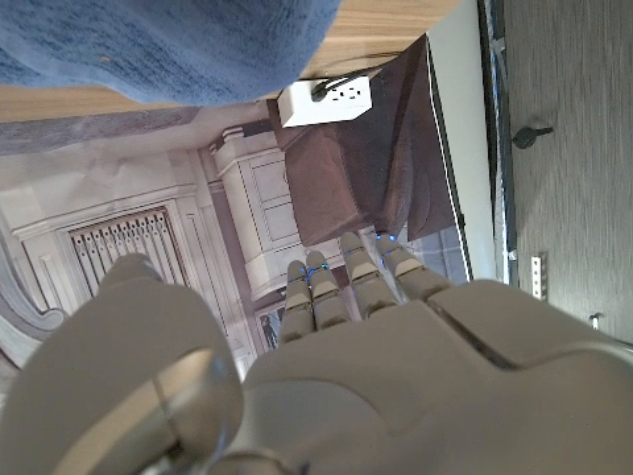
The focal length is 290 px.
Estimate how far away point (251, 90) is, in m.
0.167
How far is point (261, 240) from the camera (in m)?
0.513
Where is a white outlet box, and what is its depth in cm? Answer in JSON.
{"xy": [347, 100], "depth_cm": 46.7}
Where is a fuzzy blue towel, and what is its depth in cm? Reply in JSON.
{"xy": [116, 44], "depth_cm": 15.0}
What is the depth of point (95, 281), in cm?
44.6
